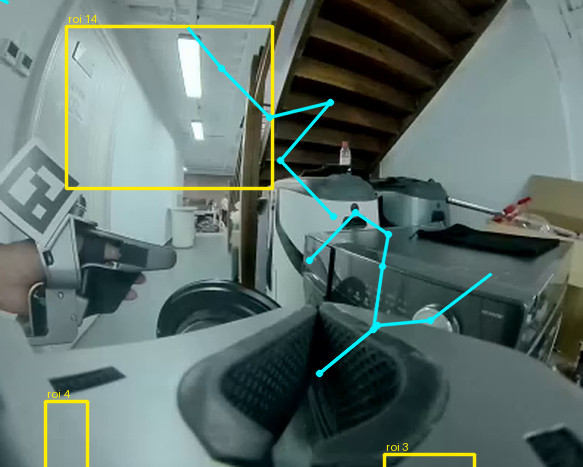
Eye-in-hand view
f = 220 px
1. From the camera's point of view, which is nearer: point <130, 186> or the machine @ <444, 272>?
Closer: the machine @ <444, 272>
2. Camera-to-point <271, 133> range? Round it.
1.6 metres or so.
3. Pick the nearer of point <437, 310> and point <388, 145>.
Point <437, 310> is closer to the camera.
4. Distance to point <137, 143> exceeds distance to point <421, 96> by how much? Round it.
Something like 0.9 metres.
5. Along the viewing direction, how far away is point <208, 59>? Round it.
I'd estimate 2.1 metres.
